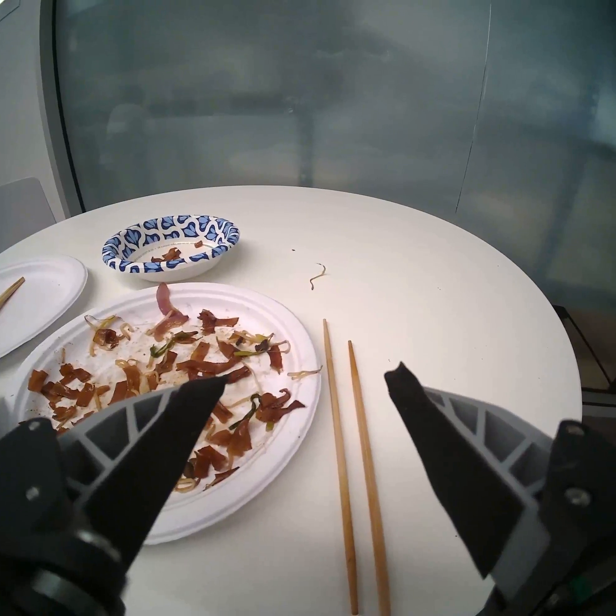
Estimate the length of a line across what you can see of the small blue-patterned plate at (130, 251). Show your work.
Actual size ≈ 16.9 cm
Opposite edges: (102, 257), (238, 240)
Size in pixels = √((238 − 102)² + (257 − 240)²) = 137 px
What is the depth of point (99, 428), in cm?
7.3
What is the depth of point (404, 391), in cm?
10.0
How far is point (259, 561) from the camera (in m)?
0.142
